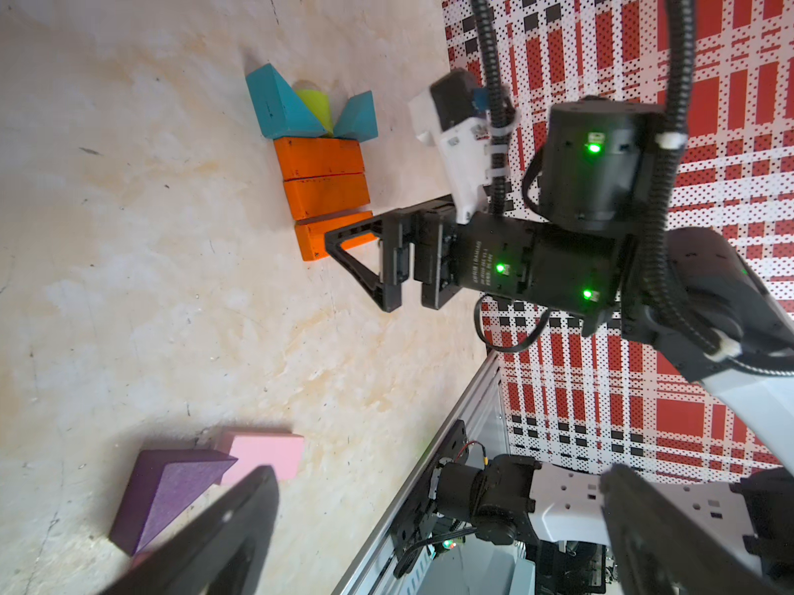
What up/down adjustment of the end effector, in its own frame, centers it on the orange block at pixel column 310, row 157 in inches? Roughly is fine. -> 2 inches up.
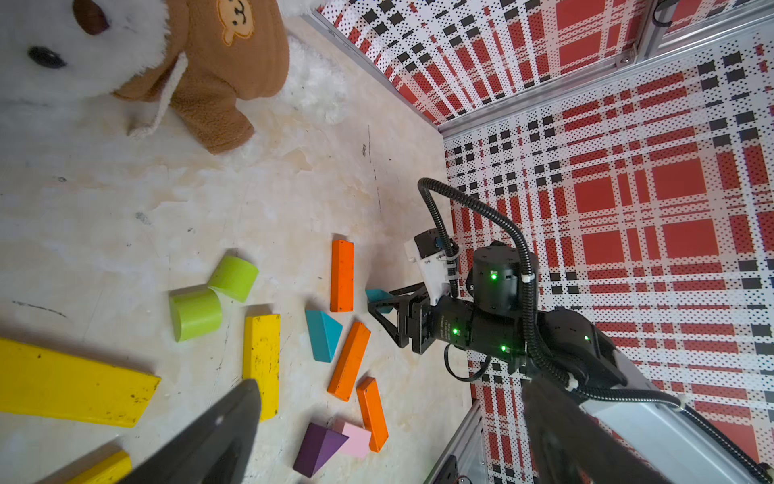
What up/down adjustment of the end effector, in its own frame, centers it on the plush bear in inches? Roughly is fine. -> 4 inches up.
